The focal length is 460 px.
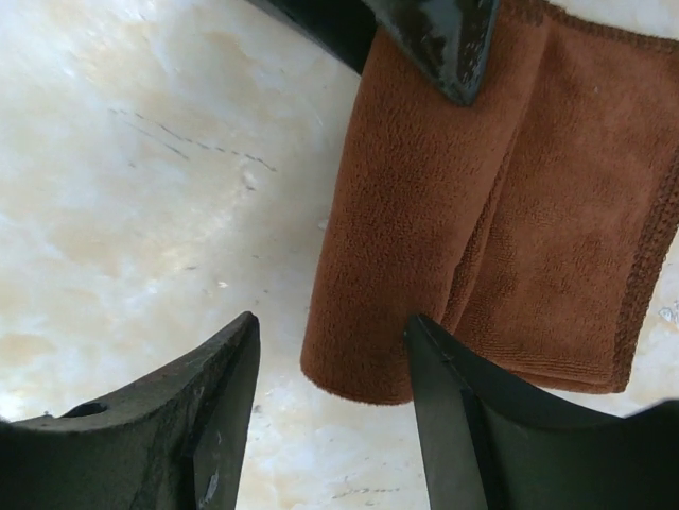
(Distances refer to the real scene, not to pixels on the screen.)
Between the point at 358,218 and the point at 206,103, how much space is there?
0.277 feet

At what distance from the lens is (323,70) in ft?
0.614

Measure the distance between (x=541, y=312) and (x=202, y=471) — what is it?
6.27 inches

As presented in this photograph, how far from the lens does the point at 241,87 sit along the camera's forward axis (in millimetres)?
186

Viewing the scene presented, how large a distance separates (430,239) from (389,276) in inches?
0.73

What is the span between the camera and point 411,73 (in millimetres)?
141

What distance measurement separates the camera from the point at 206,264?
19.7 centimetres

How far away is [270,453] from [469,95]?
176mm

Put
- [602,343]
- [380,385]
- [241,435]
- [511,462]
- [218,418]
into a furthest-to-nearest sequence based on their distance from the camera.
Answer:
[602,343]
[380,385]
[241,435]
[218,418]
[511,462]

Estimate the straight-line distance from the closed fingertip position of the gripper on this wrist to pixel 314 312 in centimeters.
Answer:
1.4

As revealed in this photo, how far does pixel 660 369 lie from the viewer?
0.735 feet

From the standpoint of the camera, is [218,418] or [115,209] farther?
[115,209]

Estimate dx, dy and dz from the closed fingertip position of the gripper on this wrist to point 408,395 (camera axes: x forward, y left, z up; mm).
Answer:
(14, -26, -29)

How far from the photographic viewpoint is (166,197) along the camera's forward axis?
0.191 m

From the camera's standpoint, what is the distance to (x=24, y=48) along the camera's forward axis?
17.7 centimetres

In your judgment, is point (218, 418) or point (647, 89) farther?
point (647, 89)

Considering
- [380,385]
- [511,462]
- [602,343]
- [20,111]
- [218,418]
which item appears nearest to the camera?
[511,462]

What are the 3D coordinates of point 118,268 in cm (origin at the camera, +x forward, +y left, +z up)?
(19.4, 9.3, -0.6)

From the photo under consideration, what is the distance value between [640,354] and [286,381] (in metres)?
0.173

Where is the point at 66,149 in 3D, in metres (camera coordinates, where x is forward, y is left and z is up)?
(0.184, 0.109, 0.042)

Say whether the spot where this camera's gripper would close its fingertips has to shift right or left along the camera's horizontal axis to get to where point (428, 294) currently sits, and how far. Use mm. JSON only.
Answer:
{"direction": "right", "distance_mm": 32}

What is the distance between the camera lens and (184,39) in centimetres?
18.1

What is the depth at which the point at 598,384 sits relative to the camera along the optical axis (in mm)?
202

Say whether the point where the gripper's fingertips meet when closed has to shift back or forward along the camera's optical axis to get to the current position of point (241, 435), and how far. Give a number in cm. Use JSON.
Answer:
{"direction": "back", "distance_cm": 3.1}

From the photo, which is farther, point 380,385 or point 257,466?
point 257,466

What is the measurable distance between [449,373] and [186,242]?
0.137m

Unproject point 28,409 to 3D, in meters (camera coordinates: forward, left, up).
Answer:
(0.201, 0.136, -0.068)
